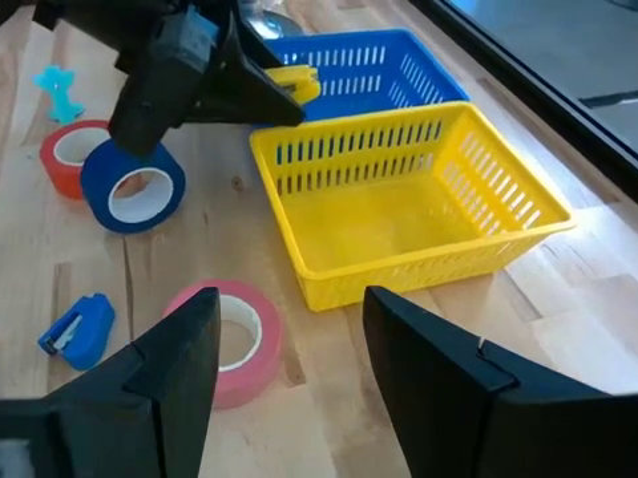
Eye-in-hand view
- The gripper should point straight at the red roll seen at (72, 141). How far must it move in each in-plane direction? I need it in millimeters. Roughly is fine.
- left by 150 millimetres; up by 11 millimetres
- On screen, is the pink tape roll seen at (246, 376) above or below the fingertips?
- below
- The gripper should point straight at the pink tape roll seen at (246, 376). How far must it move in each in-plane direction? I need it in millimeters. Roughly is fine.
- left by 17 millimetres; down by 76 millimetres
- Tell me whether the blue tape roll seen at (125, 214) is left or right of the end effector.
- left
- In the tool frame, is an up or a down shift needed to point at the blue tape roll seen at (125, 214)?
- down
